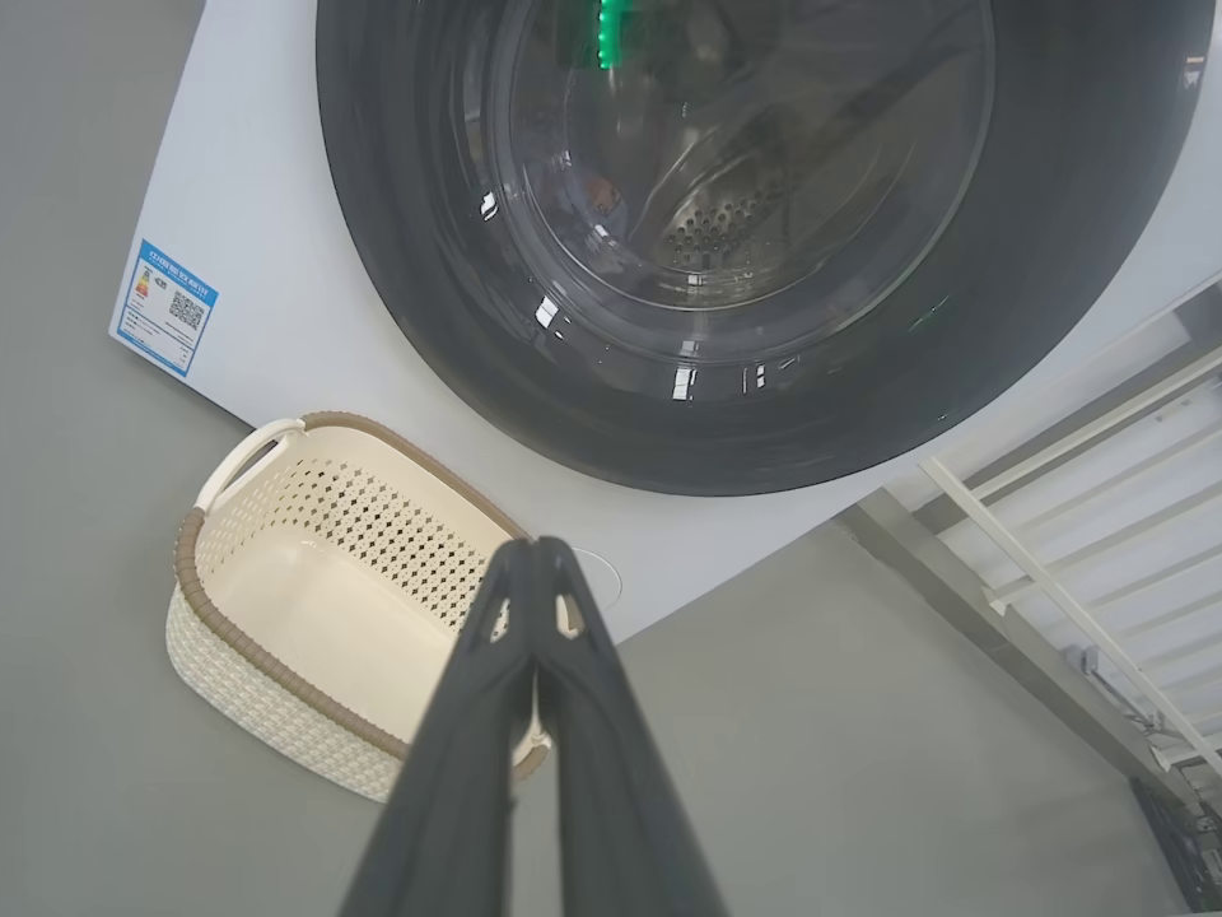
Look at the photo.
Where would the basket located at (339,539) land, top or bottom, once the image is given a quarter-turn clockwise?
(A) top
(B) bottom
A

If this photo were printed on thin paper and viewed from the front, which side would the basket located at (339,539) be on, left or right?
(A) right
(B) left
B

